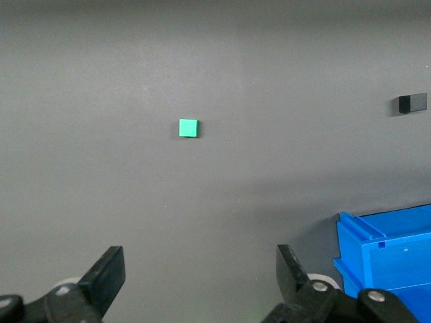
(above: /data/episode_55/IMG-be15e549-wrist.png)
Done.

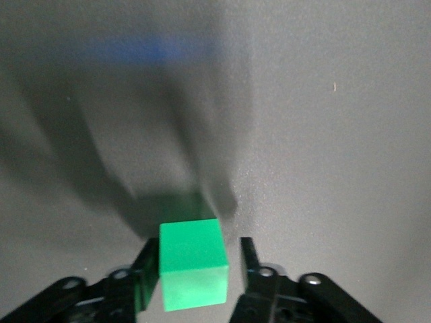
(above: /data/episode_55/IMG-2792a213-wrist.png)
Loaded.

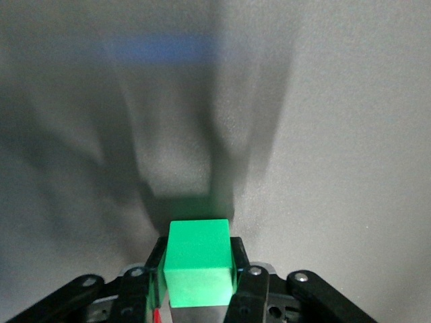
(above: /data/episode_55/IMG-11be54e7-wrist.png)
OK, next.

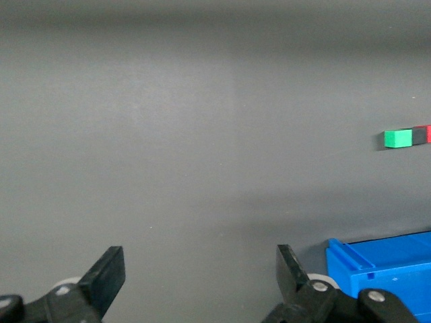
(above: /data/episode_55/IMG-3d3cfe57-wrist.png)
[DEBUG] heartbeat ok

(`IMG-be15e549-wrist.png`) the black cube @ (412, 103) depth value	56.0 cm.
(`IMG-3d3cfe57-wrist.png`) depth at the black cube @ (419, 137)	56.4 cm.
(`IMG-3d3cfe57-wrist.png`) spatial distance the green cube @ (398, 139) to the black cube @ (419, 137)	5.1 cm.
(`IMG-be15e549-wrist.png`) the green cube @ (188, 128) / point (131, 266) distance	36.5 cm.
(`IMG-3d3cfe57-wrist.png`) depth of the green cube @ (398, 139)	55.6 cm.
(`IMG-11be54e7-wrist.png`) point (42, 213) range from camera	15.1 cm.
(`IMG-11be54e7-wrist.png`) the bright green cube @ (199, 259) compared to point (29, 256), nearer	The bright green cube @ (199, 259).
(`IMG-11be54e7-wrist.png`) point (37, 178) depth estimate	13.8 cm.
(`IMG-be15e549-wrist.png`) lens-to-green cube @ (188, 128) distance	56.4 cm.
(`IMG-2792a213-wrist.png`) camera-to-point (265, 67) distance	11.4 cm.
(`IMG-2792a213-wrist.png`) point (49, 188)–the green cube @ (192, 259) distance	7.8 cm.
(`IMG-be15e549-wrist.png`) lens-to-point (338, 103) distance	57.2 cm.
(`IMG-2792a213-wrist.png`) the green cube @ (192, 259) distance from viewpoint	13.4 cm.
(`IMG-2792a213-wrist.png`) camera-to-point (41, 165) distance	12.0 cm.
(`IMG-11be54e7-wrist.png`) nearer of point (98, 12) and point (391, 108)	Point (98, 12).
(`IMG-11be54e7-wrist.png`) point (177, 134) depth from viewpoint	13.0 cm.
